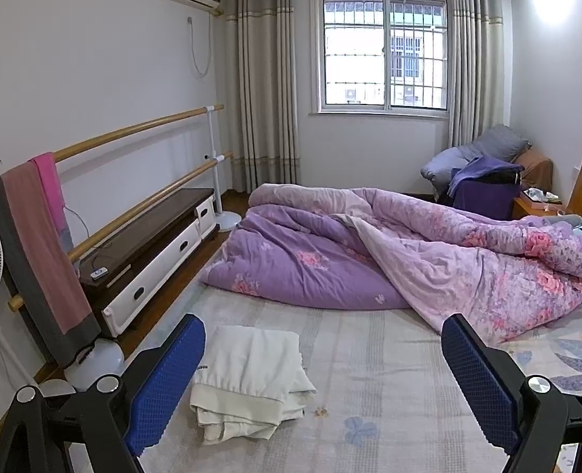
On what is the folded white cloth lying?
The folded white cloth is lying on the pale, faintly patterned surface of the bed.
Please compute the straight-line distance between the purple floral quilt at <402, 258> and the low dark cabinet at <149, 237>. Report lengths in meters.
1.57
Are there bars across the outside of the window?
Yes, there are bars across the outside of the window.
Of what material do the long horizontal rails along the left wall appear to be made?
Apparently wood
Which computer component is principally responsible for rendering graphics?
The graphics processing unit (GPU)
